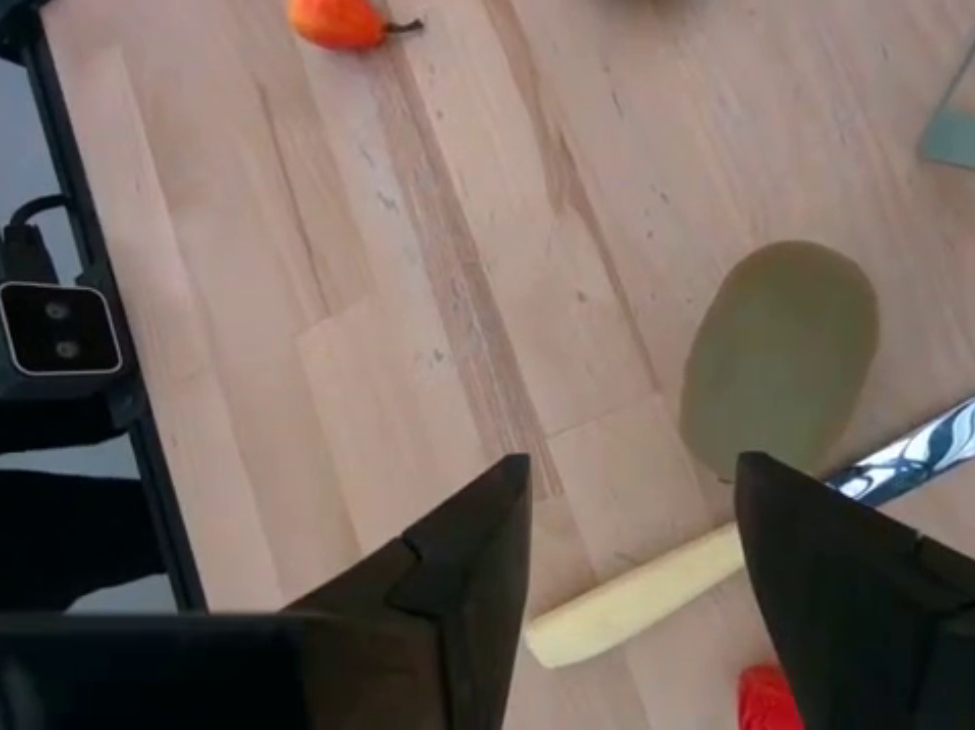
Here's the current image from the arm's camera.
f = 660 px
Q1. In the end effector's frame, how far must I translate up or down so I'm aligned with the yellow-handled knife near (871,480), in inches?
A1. Move 1.9 in down.

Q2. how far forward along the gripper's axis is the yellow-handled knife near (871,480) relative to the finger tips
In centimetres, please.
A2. Roughly 8.4 cm ahead of the tips.

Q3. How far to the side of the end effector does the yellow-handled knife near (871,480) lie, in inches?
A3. It comes to 3.3 in right.

